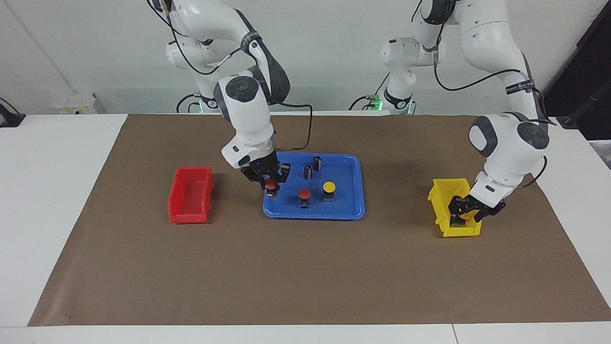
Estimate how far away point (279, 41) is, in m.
1.631
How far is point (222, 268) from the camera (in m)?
0.866
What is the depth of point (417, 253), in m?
0.900
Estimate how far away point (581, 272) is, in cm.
88.4
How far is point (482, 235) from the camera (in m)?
0.930
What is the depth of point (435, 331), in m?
0.776
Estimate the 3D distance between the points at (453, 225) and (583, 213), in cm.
49.8
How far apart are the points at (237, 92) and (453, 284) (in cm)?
78.6
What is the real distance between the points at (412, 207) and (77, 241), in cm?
107.4
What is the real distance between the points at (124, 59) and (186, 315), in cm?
154.6
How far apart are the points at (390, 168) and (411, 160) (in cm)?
9.1
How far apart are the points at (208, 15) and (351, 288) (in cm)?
80.1
